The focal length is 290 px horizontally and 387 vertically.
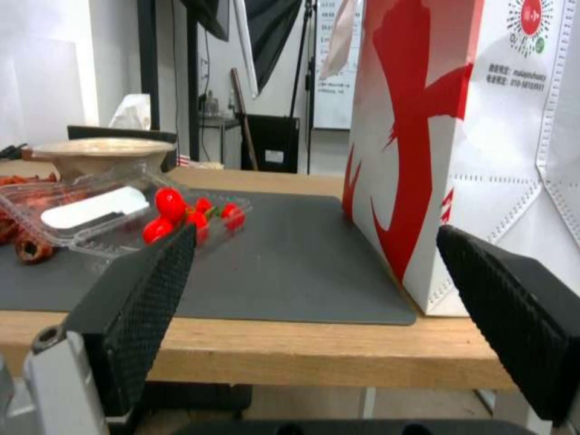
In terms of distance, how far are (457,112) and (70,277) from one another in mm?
358

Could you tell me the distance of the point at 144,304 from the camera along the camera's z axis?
0.082 m

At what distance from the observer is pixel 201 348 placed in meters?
0.213

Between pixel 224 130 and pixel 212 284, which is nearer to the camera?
pixel 212 284

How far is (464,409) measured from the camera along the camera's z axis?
1.257 metres

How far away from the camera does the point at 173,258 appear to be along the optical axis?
0.332 ft

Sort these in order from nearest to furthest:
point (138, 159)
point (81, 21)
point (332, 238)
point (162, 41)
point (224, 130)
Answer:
point (332, 238)
point (138, 159)
point (81, 21)
point (162, 41)
point (224, 130)

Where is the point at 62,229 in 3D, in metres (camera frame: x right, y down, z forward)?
(-0.244, 0.008, 0.311)

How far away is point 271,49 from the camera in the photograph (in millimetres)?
1356

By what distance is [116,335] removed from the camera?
0.227 feet

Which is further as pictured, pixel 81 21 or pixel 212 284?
pixel 81 21

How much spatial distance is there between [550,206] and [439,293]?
0.112m

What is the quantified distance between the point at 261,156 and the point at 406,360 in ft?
9.101

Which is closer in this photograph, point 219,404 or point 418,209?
point 418,209

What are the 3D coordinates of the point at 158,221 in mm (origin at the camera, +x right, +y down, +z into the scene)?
(-152, 1, 336)

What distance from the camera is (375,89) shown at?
1.129ft

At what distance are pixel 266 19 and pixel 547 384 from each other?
1465 mm

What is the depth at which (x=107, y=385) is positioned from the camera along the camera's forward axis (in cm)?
6.9

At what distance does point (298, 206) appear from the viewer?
553 mm

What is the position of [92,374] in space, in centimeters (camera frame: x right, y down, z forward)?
(-4.6, 2.7, 6.7)

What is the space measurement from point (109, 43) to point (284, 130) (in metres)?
2.038

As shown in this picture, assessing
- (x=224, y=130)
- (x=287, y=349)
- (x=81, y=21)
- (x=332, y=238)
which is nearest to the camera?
(x=287, y=349)

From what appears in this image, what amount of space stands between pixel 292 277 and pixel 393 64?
196 millimetres
